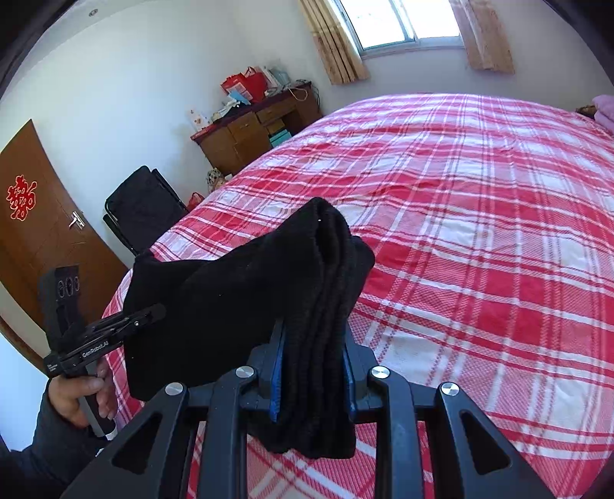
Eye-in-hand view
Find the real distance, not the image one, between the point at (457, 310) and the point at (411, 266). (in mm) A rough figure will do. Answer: 70
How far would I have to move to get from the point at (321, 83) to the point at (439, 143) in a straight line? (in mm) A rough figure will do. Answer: 2137
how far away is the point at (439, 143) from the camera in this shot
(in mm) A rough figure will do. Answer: 396
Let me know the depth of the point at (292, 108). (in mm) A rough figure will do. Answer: 1845
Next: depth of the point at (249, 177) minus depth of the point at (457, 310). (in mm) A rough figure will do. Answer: 388
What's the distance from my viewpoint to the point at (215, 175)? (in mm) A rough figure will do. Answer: 1927
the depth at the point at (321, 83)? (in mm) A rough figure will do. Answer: 1855
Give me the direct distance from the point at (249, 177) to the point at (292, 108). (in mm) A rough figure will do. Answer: 1771
